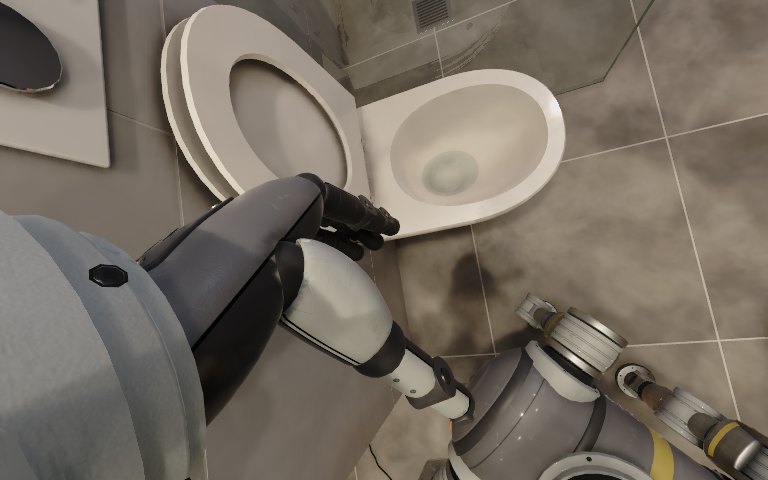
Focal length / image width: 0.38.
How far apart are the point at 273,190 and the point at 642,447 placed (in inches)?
26.82

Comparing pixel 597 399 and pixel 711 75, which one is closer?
pixel 597 399

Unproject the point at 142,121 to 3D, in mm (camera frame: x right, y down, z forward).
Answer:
(-277, -136, 356)

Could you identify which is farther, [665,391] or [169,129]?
[665,391]

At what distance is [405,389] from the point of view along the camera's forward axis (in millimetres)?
101

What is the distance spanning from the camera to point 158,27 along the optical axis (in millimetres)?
398

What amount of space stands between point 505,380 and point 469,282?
56.7cm

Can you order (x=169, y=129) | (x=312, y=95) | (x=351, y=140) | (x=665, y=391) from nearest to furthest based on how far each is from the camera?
(x=169, y=129) → (x=312, y=95) → (x=351, y=140) → (x=665, y=391)

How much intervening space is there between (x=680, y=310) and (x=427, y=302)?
2.437ft

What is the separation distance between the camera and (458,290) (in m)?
1.113

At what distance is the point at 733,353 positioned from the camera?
2.818 ft

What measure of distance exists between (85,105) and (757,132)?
1.447 metres

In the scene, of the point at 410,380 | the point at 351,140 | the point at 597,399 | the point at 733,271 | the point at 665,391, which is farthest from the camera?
the point at 733,271

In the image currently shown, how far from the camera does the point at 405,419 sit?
115.8cm

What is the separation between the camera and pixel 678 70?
925 millimetres

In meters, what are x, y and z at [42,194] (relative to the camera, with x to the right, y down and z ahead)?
(-0.290, -0.039, 0.264)

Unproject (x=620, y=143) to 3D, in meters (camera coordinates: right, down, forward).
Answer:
(0.737, -0.301, 0.967)

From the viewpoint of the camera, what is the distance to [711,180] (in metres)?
0.890

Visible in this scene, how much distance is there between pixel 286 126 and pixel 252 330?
0.554m

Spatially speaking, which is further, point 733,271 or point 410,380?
point 733,271

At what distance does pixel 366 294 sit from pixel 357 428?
720 millimetres

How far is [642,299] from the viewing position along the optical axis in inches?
36.70

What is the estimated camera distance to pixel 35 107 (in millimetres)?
264
